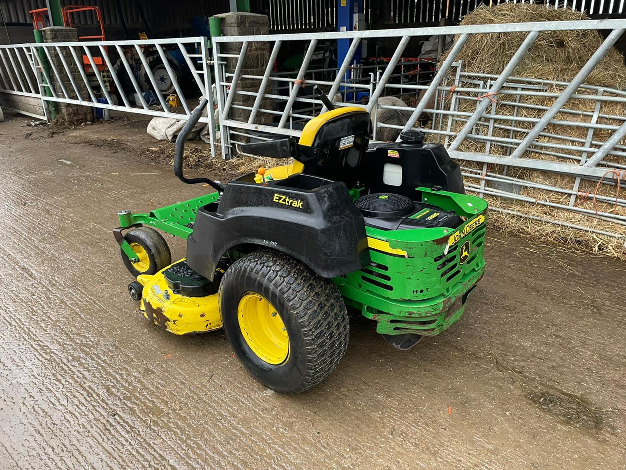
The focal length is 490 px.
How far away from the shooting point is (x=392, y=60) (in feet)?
16.7

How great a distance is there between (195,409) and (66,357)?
1.05m

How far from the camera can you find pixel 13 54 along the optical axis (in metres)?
11.9

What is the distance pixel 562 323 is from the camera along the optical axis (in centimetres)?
336

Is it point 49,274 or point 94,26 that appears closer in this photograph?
point 49,274

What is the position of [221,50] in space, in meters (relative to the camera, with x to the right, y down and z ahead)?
(-1.32, -2.67, 7.13)

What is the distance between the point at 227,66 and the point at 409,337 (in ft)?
18.9

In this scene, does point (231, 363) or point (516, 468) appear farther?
point (231, 363)

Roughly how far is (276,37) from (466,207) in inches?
166

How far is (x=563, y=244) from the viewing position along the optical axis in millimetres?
4586

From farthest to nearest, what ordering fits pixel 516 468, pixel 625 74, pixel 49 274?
pixel 625 74 > pixel 49 274 > pixel 516 468

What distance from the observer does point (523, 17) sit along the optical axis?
19.1 ft

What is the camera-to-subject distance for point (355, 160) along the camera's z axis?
10.1ft

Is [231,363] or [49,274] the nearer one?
[231,363]

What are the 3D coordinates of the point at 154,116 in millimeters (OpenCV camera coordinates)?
(-3468, -2589, 10805)

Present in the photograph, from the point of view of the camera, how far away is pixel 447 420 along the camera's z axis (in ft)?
8.30

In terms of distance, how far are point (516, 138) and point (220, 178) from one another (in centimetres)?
382

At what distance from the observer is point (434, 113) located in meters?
5.23

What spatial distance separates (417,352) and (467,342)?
35cm

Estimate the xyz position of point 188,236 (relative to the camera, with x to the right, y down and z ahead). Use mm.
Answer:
(-830, 10, 3281)

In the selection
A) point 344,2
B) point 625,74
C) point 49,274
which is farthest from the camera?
point 344,2

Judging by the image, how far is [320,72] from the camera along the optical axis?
12062 mm

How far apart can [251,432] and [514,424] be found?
4.36 ft
